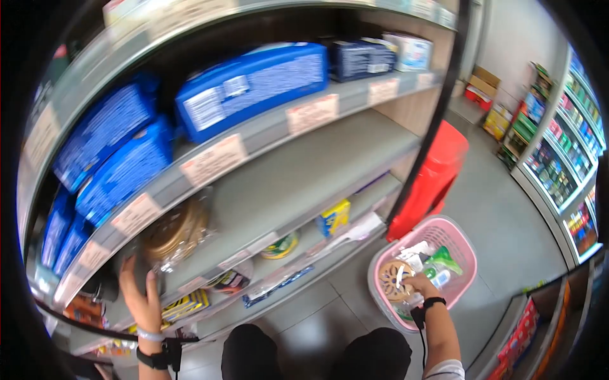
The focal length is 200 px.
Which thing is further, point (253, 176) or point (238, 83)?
point (253, 176)

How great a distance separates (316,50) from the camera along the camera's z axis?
148mm

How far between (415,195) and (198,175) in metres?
0.635

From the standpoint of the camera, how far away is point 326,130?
0.438 metres

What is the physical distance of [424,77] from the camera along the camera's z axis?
236 millimetres

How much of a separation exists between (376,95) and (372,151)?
0.633ft

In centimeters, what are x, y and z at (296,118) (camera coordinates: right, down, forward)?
(-1.8, -7.6, 17.4)

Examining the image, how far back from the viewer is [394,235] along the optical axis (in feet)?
2.559

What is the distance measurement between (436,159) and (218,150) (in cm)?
58.2

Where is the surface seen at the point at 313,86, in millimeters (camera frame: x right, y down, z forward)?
(-2, -117, 180)

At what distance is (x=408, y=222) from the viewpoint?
704 millimetres

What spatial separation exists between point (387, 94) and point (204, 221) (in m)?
0.347

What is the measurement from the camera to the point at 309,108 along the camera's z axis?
172 mm

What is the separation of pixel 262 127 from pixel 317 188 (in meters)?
0.206

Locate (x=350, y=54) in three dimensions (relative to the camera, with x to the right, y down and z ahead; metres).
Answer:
(0.042, -0.172, 0.181)

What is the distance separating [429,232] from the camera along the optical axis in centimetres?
69.1

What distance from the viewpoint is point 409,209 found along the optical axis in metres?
0.652

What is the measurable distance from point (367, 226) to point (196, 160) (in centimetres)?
59.6

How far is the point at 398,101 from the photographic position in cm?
40.5
